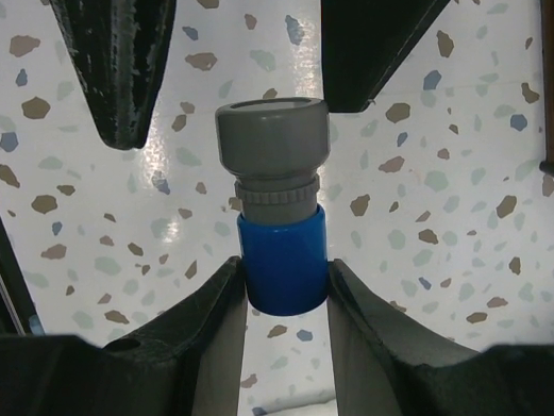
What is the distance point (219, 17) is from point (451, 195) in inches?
8.81

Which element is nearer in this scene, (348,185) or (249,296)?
(249,296)

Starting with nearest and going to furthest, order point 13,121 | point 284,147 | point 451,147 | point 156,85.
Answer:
point 156,85 → point 284,147 → point 13,121 → point 451,147

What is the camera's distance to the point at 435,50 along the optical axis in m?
0.298

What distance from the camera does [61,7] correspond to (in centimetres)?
7.7

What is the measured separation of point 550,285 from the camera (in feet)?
1.245

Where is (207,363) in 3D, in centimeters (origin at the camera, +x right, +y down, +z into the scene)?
(-1.3, 3.0, 8.0)

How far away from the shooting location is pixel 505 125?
321 mm

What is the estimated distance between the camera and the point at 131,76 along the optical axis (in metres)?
0.070

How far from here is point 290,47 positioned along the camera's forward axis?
29.1 centimetres

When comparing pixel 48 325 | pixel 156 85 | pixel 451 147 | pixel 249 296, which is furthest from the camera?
pixel 48 325

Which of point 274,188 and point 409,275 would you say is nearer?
point 274,188

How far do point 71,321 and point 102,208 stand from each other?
0.111 meters

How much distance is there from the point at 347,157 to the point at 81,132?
0.641 ft

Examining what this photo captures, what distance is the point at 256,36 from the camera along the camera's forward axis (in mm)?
287

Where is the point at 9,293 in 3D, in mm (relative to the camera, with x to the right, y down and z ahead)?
(-220, 70, 345)

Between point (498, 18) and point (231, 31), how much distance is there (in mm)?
189

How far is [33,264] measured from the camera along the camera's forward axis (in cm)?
33.6

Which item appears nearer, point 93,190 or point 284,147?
point 284,147

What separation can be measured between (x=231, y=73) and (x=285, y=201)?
0.204 metres

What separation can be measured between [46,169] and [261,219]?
25.3 cm

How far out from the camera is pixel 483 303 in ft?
1.251

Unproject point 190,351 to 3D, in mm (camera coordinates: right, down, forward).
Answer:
(-14, 24, 70)
